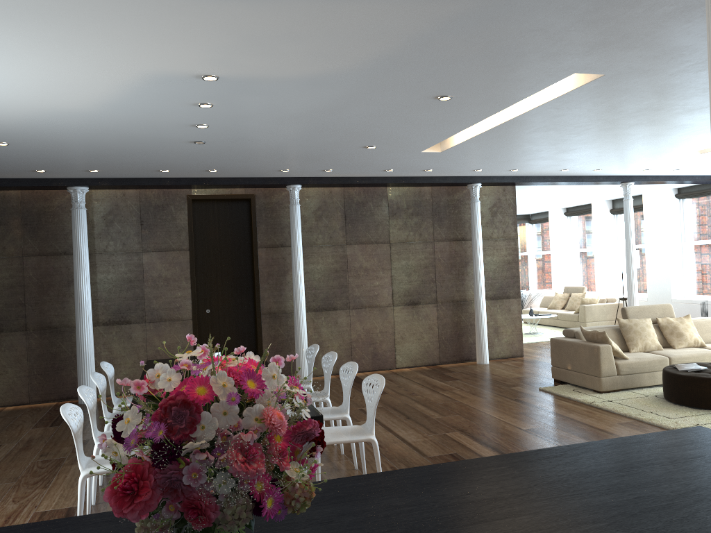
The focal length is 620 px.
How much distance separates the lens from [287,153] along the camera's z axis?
23.4 ft

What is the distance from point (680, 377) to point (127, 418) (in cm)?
649

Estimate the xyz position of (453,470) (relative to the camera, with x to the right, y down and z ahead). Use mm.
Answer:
(330, 689, 2083)

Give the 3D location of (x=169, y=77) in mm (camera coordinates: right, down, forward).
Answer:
(-1273, -1292, 4204)

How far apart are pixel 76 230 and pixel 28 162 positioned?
1.46 m

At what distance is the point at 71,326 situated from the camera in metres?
8.46

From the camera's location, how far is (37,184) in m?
7.98

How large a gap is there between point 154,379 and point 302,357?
25.0 ft

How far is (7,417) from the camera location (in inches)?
299

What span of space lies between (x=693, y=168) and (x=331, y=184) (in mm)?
5998

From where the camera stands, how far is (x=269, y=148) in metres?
6.76

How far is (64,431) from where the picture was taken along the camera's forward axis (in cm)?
674

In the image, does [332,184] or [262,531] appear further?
[332,184]

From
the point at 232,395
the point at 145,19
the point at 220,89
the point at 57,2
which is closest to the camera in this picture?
the point at 232,395

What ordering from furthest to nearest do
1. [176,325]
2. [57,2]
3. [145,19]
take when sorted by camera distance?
1. [176,325]
2. [145,19]
3. [57,2]

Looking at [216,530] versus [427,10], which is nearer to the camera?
[216,530]

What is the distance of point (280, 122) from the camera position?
5619 millimetres

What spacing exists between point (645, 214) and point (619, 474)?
1296 cm

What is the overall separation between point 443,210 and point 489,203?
0.84 meters

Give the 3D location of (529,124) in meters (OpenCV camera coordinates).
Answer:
(1.75, -1.43, 6.20)

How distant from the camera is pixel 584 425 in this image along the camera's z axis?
5976mm

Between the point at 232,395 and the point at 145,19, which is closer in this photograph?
the point at 232,395

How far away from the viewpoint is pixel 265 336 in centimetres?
920
